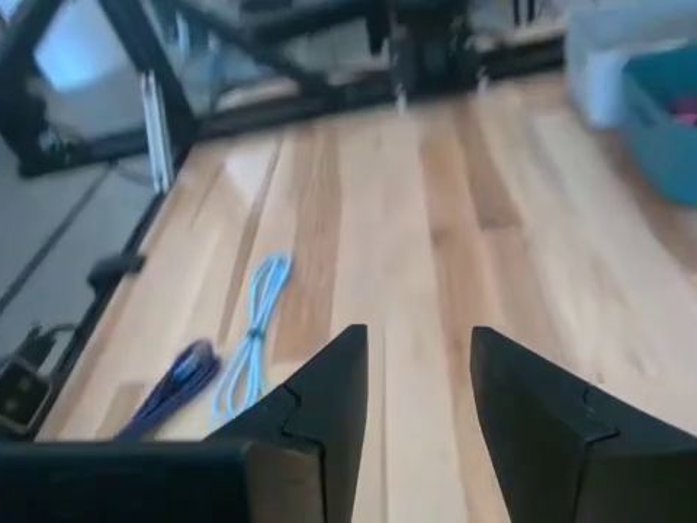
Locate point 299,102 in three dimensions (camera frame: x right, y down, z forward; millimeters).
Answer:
(-68, -225, 677)

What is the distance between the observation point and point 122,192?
0.652 m

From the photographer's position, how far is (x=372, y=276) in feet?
1.337

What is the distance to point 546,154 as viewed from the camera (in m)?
0.470

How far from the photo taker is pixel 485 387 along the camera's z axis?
92 mm

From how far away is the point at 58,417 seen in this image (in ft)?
1.254

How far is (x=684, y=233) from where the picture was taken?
13.85 inches

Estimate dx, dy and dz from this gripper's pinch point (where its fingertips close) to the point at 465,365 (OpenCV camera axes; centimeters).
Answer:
(6.3, 5.2, 21.2)

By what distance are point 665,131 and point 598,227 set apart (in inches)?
3.36

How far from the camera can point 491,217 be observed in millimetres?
423

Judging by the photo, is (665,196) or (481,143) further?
(481,143)

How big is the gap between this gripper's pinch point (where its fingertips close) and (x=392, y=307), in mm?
269

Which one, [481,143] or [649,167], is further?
[481,143]

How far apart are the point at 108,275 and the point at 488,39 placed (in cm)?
58.3

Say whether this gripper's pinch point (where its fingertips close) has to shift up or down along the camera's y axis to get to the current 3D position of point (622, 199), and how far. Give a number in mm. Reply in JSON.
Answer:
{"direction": "up", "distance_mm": 73}

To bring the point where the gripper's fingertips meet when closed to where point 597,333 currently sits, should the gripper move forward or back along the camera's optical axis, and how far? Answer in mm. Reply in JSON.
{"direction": "forward", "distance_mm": 202}

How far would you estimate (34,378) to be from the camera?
0.393m

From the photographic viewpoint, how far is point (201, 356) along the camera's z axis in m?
0.384

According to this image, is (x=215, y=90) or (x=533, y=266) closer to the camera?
(x=533, y=266)

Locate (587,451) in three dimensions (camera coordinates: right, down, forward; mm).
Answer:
(30, 24, 57)

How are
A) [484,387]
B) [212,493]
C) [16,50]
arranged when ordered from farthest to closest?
[16,50] > [484,387] > [212,493]

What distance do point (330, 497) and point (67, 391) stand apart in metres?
0.414

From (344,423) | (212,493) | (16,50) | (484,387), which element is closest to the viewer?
(212,493)

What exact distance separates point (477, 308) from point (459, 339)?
1.22 inches

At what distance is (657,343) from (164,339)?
1.244 feet

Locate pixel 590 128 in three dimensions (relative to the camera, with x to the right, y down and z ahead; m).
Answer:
(0.255, -0.140, 0.484)

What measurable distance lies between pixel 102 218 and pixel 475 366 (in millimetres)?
618
